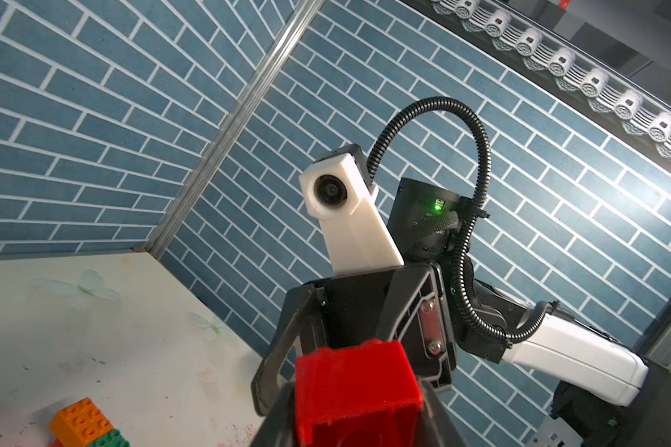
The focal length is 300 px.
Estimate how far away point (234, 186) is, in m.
0.756
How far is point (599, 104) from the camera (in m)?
0.624
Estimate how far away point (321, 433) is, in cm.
7.6
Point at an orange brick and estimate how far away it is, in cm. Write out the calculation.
Location: (78, 424)
Opposite edges: (64, 408), (92, 441)
Apparent span = √((92 - 64)² + (441 - 408)²) = 43 px
Actual span ≈ 4.5 cm
Depth = focal length · actual span / apparent span = 300 · 4.5 / 43 = 31.4 cm
